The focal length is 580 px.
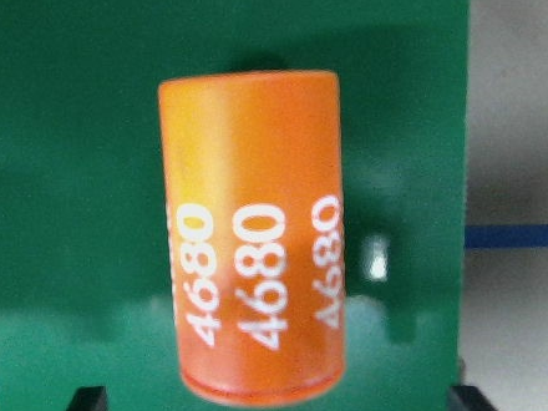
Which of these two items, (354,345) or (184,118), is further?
(354,345)

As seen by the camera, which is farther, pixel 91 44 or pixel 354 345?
pixel 354 345

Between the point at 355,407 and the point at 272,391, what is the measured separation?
0.174 feet

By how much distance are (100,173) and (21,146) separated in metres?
0.024

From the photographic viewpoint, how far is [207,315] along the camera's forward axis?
5.70 inches

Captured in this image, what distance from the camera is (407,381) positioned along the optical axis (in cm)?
18.6

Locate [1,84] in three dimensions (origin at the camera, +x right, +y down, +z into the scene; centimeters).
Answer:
(-7.9, -3.5, 16.1)

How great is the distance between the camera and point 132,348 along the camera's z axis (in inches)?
7.07

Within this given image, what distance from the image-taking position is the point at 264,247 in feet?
0.454

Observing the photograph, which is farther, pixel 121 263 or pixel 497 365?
pixel 497 365

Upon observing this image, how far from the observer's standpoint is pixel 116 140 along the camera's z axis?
167 millimetres

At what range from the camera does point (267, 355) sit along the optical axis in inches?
5.64

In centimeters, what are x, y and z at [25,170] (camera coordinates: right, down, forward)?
(-7.4, -1.1, 16.7)

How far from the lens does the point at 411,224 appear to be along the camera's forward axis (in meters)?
0.176

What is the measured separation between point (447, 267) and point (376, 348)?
3.3 centimetres

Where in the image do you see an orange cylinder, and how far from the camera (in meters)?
[253, 238], 0.138 meters

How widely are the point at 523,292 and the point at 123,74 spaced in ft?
0.648

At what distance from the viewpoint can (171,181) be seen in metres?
0.148
